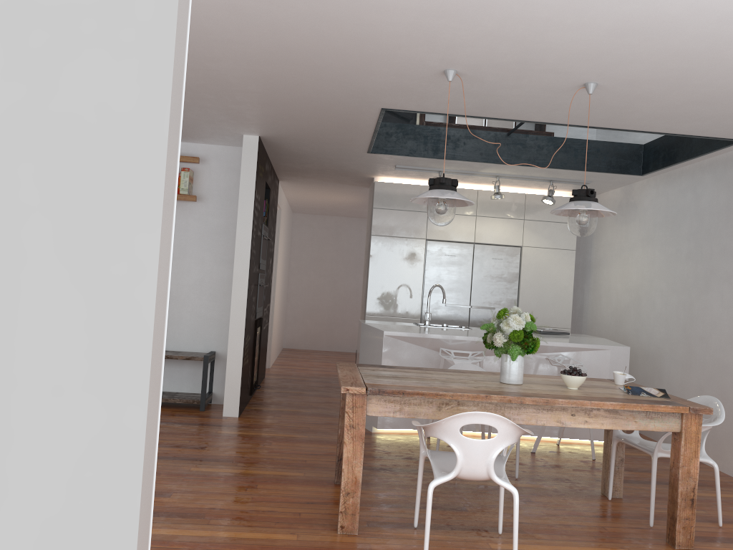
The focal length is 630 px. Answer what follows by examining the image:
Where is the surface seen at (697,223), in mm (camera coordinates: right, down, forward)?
(2836, -444, 5437)

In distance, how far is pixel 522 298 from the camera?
7.35 metres

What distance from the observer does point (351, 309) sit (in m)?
11.8

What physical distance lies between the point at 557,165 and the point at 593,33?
3214 millimetres

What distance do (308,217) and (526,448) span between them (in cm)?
744

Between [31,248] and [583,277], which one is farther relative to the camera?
[583,277]

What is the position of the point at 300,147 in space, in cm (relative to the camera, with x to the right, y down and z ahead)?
(-63, -121, 604)

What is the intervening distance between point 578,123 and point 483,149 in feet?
5.20

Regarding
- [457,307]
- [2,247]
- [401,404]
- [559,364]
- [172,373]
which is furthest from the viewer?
[457,307]

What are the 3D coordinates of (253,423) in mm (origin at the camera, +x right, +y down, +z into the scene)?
(-962, 1267, 5416)

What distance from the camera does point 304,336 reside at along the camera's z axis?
38.5 ft

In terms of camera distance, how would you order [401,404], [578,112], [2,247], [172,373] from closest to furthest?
1. [2,247]
2. [401,404]
3. [578,112]
4. [172,373]

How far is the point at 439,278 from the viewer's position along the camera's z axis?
7299mm

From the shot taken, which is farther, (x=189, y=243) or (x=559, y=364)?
(x=189, y=243)

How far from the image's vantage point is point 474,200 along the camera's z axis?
7325 mm

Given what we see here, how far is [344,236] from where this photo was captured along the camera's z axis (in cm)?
1183

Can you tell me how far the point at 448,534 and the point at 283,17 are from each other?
270 centimetres

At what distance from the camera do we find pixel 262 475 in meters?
3.98

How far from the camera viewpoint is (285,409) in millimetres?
6122

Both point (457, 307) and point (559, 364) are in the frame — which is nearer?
point (559, 364)

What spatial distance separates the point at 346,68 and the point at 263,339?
14.1 ft

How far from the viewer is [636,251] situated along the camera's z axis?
6483 millimetres

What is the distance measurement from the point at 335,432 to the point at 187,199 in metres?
2.58
